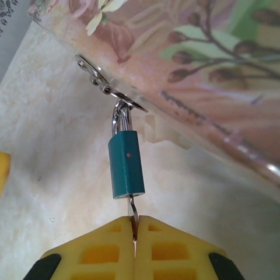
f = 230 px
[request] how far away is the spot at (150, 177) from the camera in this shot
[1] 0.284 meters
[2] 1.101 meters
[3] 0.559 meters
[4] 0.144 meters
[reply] 4
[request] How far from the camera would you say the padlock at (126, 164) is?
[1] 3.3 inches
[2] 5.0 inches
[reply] 1
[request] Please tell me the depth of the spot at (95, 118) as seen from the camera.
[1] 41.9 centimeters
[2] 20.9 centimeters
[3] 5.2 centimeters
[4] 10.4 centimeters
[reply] 2
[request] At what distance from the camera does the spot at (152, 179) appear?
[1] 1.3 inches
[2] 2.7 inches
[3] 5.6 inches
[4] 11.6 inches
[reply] 3
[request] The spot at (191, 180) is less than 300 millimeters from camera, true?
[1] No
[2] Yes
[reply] 2
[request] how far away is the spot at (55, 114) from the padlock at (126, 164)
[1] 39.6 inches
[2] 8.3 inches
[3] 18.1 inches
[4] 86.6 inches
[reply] 2
